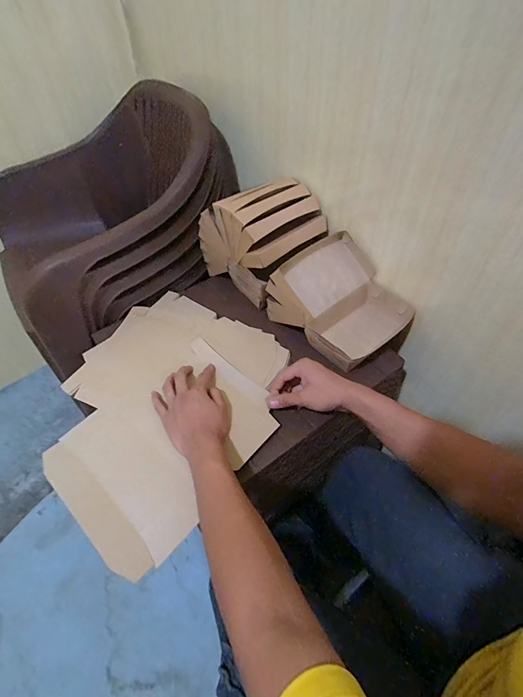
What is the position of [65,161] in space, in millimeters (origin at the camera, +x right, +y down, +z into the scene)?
(-551, -525, 983)

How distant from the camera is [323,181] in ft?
2.26

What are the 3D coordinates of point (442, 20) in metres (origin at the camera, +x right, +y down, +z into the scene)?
(0.217, -0.394, 0.421)

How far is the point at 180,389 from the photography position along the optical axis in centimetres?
56.9

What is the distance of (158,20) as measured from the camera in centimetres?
84.7

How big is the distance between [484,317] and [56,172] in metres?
1.12

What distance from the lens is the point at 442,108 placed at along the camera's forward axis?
0.46m

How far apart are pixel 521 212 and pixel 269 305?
1.362 feet

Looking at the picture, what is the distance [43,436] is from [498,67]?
151.0 cm

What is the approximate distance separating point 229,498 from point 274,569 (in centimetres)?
9.4

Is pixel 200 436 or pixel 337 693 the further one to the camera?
pixel 200 436

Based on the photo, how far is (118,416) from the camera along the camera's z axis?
58.7cm

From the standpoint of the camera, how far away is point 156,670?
2.724 ft

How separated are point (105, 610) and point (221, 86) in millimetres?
1323

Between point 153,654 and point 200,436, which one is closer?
point 200,436

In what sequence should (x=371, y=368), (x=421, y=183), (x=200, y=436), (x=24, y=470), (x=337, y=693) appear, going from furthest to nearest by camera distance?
1. (x=24, y=470)
2. (x=371, y=368)
3. (x=421, y=183)
4. (x=200, y=436)
5. (x=337, y=693)

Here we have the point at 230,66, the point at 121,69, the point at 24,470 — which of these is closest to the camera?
the point at 230,66

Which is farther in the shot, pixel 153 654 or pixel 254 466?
pixel 153 654

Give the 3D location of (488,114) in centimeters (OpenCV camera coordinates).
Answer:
(27.7, -28.6, 42.7)

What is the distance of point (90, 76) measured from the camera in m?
1.02

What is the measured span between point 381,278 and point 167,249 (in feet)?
1.52

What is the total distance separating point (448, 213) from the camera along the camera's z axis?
53.2 cm

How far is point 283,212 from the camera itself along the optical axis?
0.67m
